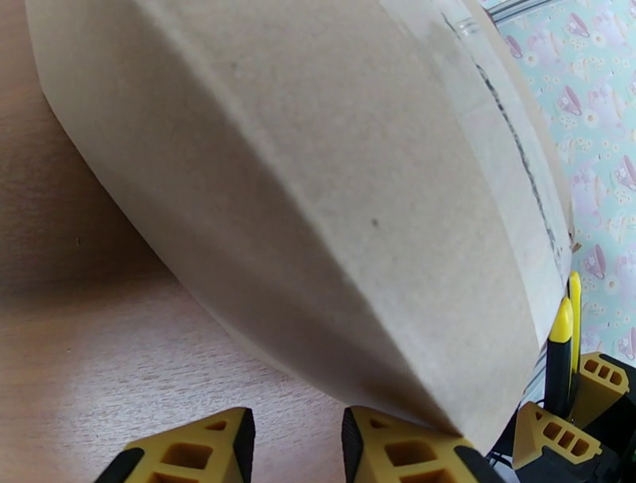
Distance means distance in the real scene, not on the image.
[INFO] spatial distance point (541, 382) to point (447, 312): 26.2 inches
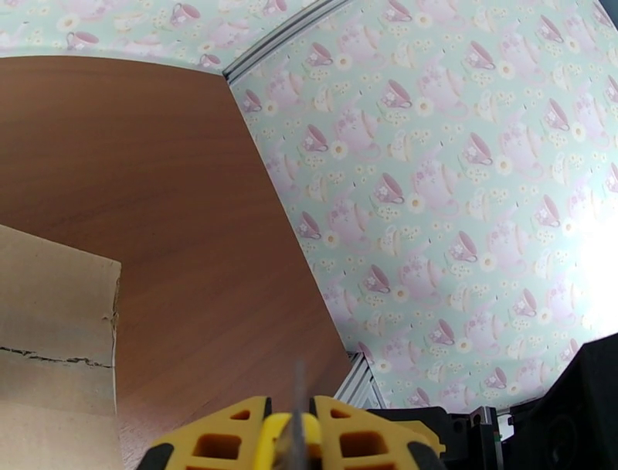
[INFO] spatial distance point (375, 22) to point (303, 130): 11.5 inches
